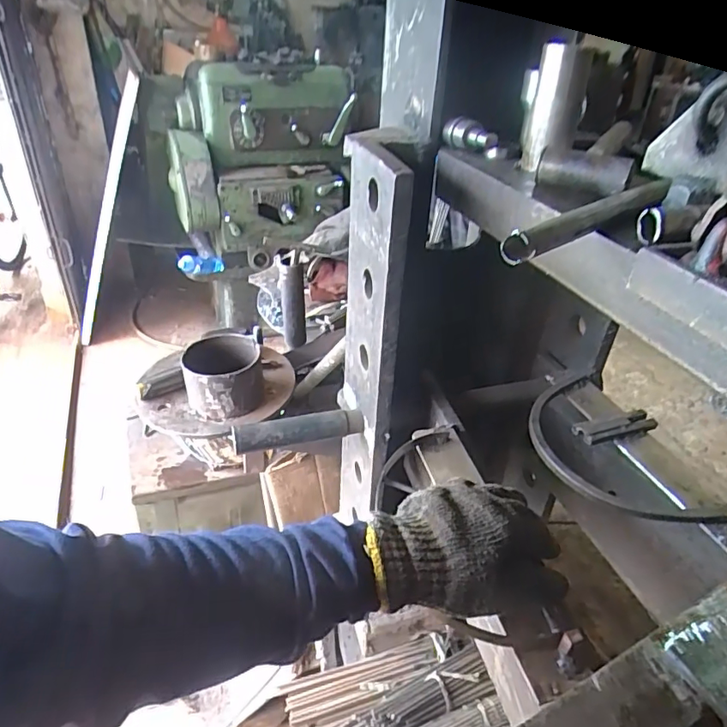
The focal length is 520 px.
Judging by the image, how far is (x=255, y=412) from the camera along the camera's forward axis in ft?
2.526

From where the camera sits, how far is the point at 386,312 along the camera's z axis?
52.5 cm

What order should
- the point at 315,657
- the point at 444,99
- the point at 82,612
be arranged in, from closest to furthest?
the point at 82,612 < the point at 444,99 < the point at 315,657

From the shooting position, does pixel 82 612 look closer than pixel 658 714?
Yes

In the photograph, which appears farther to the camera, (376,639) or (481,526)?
(376,639)

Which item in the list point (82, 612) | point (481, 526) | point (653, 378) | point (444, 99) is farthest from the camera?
point (653, 378)

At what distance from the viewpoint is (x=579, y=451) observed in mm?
692

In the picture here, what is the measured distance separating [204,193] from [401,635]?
178.1 centimetres

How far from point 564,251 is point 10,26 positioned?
2249 millimetres

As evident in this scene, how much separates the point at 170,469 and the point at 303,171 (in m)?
1.622

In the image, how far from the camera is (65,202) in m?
2.431

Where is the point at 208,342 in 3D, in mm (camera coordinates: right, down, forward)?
(-234, -32, 790)

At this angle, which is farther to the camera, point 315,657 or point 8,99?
point 8,99

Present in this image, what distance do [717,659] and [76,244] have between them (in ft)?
8.957

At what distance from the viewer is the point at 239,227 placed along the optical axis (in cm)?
233.0

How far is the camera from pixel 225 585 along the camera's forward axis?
33.1cm

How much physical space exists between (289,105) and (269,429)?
1.955 m

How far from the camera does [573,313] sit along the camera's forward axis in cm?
68.7

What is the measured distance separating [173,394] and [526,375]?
528 millimetres

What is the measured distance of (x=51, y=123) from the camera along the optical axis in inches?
92.79

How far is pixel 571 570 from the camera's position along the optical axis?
1.556 meters

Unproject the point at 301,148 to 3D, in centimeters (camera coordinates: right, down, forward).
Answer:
(-26.6, -92.0, 224.0)

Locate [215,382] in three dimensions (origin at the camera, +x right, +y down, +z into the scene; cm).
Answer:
(-20.4, 2.7, 72.1)
